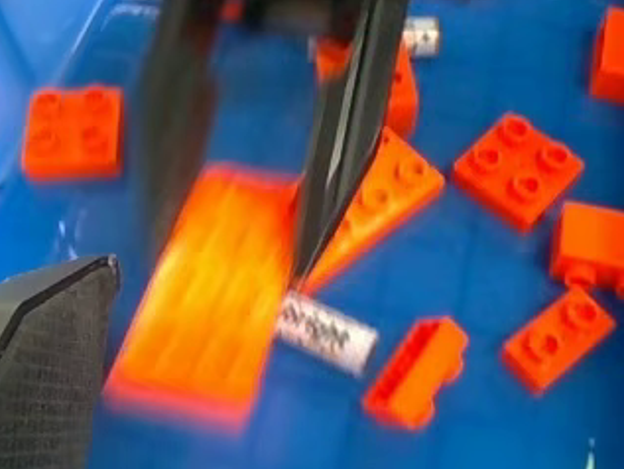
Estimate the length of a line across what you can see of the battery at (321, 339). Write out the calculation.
True size ≈ 1.4 cm
Edge pixels: (313, 356), (336, 310)
Size in pixels = √((336 - 313)² + (356 - 310)²) = 51 px
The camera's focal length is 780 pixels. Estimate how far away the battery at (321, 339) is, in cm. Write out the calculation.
Depth = focal length × true size / size in pixels = 780 × 1.4 / 51 = 21.4 cm
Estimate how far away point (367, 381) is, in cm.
21.5
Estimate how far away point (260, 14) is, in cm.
19.7
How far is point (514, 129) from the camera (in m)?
0.248
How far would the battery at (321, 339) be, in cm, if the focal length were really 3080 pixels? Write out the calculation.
Depth = focal length × true size / size in pixels = 3080 × 1.4 / 51 = 84.5 cm
